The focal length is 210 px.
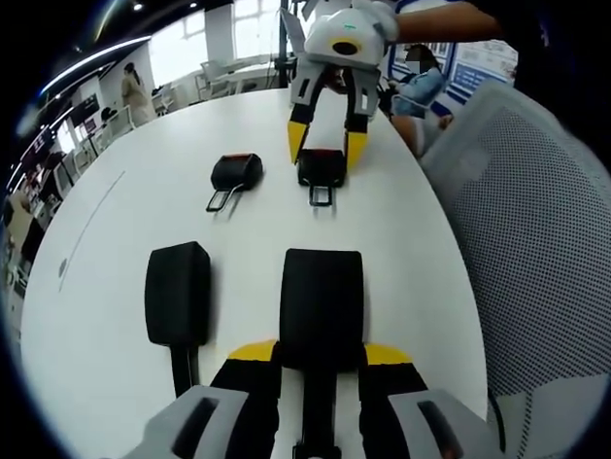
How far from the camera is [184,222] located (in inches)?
7.78

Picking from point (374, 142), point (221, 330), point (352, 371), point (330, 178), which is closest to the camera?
point (352, 371)

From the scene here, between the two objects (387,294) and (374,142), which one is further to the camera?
(374,142)

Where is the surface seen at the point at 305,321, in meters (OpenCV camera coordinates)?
(0.000, 0.052, 0.109)

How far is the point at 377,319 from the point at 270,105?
0.490 m

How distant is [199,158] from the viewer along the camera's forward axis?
0.281 metres

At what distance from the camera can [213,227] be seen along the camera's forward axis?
7.50 inches

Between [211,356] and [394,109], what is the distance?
1630 mm

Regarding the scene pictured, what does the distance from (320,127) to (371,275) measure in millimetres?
274

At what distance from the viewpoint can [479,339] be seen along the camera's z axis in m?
0.106

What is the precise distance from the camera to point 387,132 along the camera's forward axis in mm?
318

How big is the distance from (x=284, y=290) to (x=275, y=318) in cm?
3.2

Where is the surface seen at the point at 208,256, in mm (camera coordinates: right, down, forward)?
(-81, 21, 157)

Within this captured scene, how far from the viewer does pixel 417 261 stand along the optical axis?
0.519 feet

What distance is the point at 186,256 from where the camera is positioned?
135mm

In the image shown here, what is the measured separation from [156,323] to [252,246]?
104 millimetres

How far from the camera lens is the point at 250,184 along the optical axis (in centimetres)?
21.9

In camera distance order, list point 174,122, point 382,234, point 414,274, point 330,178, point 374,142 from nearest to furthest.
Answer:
point 414,274 → point 382,234 → point 330,178 → point 374,142 → point 174,122

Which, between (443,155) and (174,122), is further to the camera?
(174,122)

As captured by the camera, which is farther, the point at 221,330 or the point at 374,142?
the point at 374,142

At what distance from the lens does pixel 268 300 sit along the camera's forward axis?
0.144 meters

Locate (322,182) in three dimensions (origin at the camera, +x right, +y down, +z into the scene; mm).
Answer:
(18, -50, 211)

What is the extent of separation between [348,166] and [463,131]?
16.4cm
